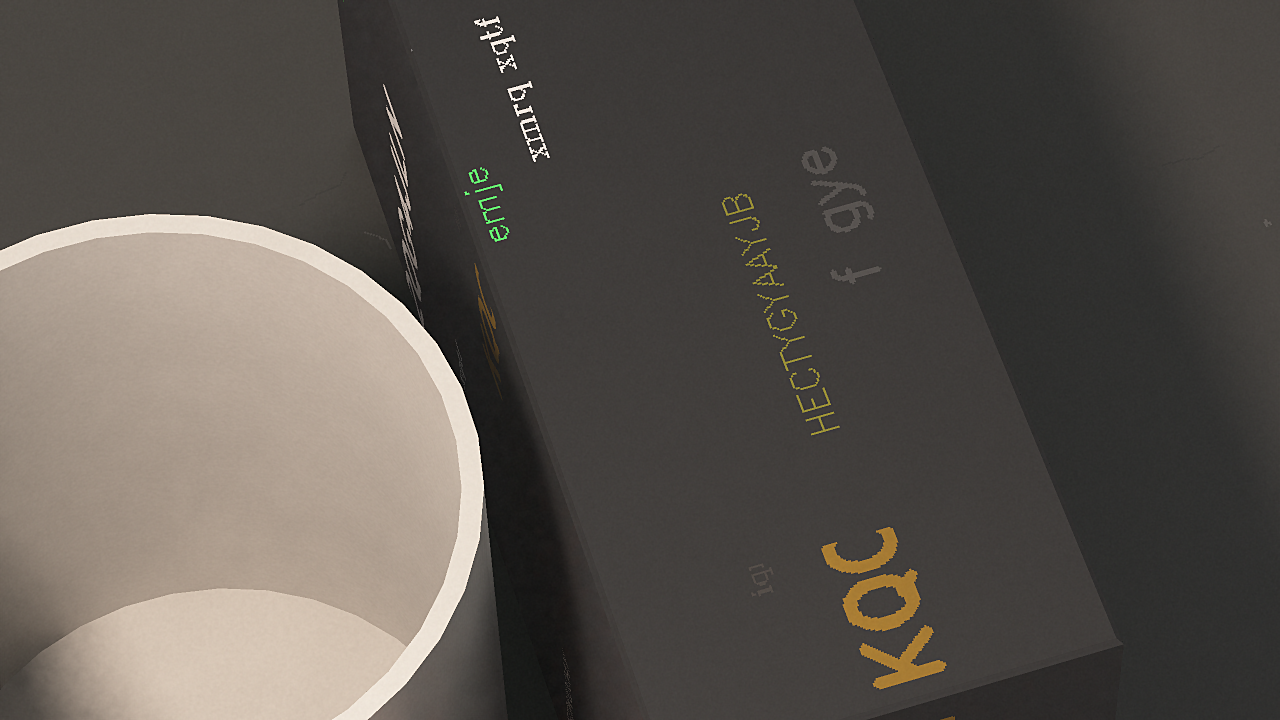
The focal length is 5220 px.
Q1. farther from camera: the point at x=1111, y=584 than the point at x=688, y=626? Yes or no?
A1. Yes.

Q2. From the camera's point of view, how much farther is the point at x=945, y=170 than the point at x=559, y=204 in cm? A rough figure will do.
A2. 12 centimeters.

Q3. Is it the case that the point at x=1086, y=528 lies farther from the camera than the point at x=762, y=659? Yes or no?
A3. Yes.

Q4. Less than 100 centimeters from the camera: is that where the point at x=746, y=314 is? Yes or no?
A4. Yes.

